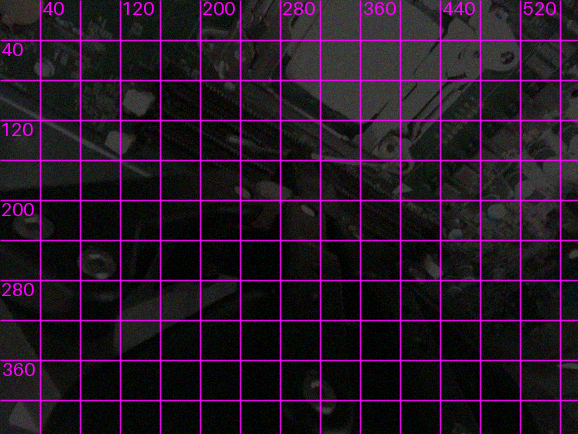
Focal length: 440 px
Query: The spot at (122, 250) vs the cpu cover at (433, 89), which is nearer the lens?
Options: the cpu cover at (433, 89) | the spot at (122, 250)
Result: the spot at (122, 250)
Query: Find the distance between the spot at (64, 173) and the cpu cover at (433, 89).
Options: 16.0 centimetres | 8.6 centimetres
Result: 16.0 centimetres
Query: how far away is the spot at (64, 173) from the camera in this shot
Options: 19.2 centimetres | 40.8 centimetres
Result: 19.2 centimetres
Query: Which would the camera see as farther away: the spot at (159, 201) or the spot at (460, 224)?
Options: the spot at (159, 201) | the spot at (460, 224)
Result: the spot at (460, 224)
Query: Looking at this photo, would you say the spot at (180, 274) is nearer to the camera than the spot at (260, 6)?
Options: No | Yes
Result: Yes
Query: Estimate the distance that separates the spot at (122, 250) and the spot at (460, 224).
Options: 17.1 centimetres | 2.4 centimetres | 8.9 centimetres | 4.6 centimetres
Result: 17.1 centimetres
